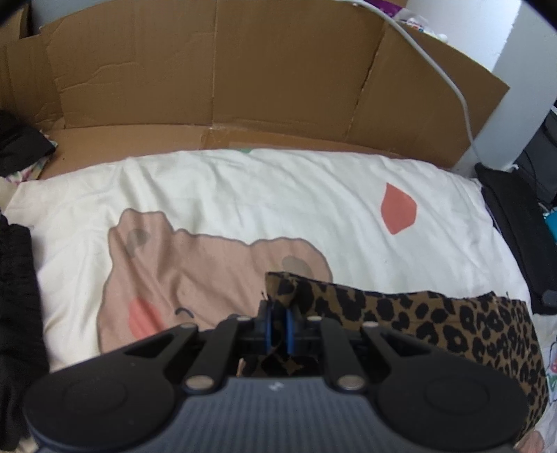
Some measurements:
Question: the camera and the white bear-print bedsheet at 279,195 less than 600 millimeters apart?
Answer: Yes.

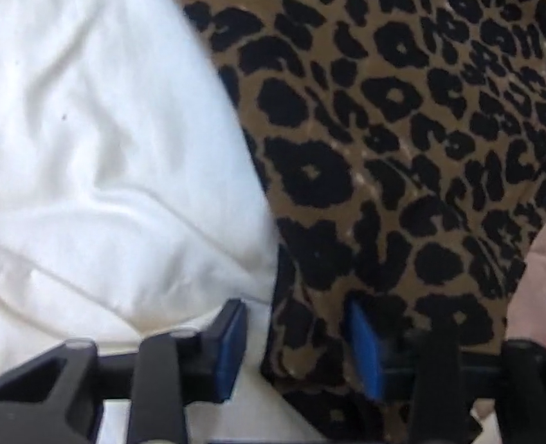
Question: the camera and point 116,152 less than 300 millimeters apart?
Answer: Yes.

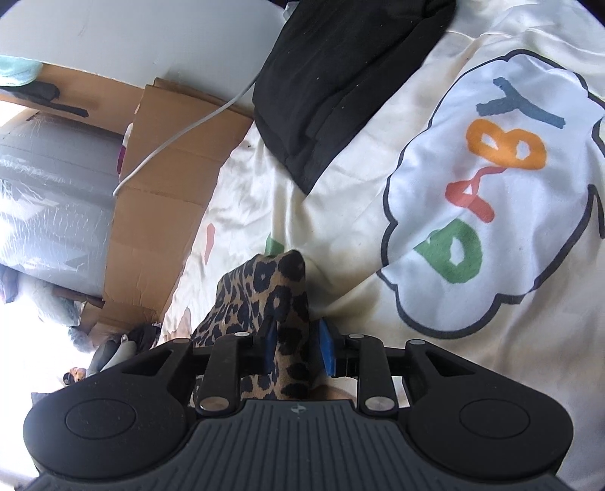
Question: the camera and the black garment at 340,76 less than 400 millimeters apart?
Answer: Yes.

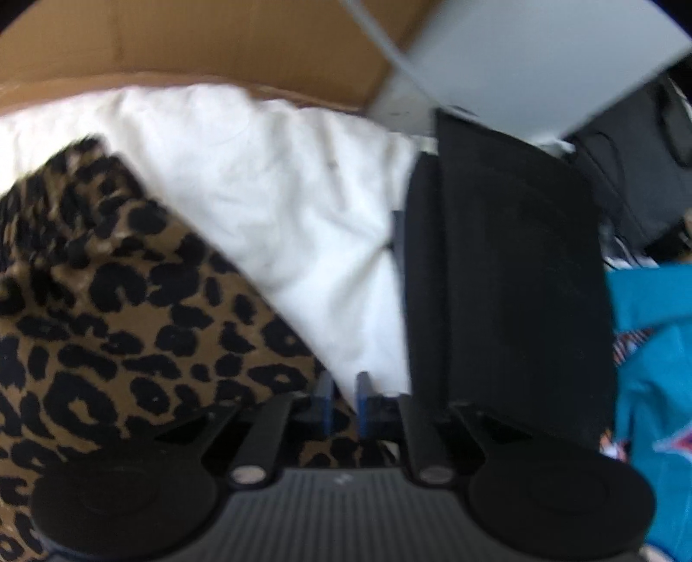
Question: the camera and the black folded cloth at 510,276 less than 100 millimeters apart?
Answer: No.

